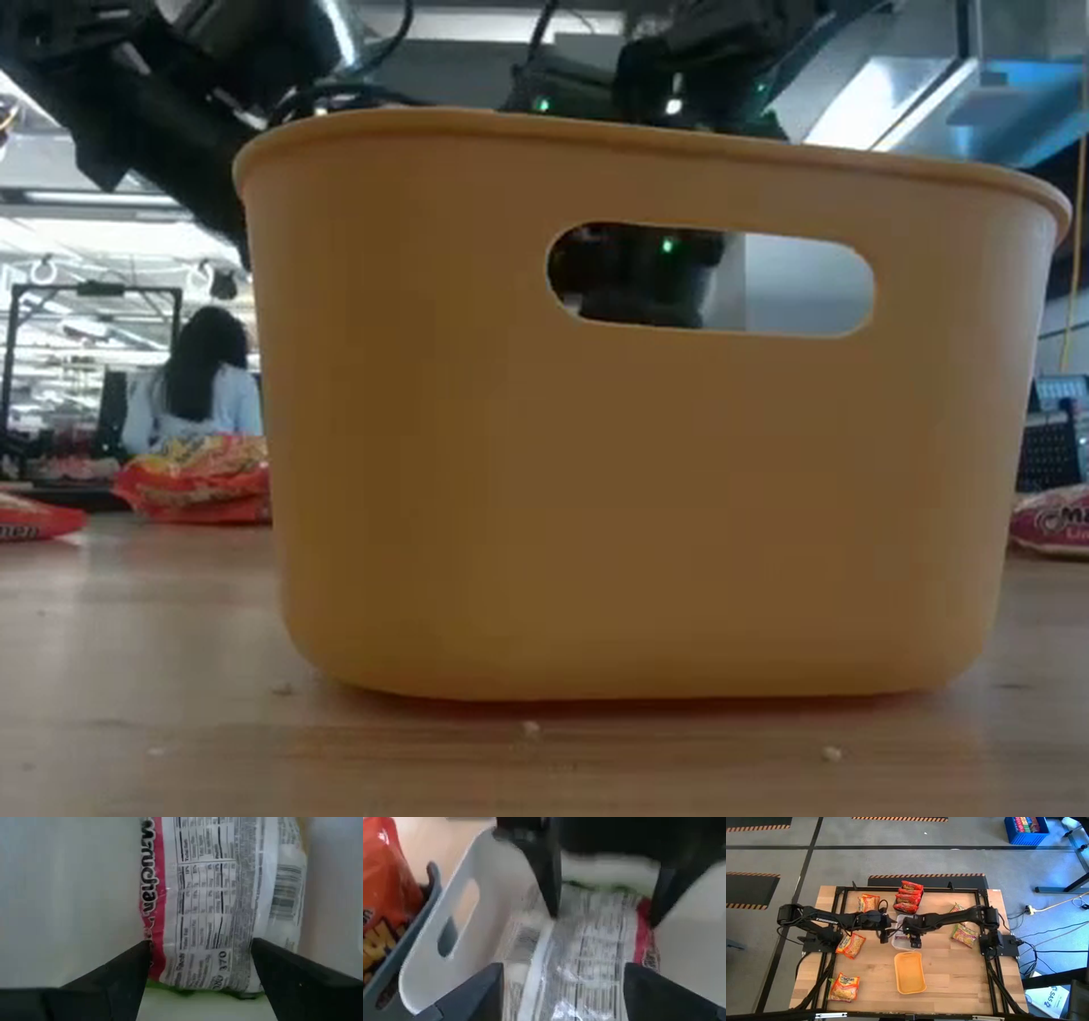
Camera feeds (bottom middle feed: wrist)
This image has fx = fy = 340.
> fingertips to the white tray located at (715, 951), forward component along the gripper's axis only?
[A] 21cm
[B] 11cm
B
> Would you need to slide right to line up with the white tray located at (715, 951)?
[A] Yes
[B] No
A
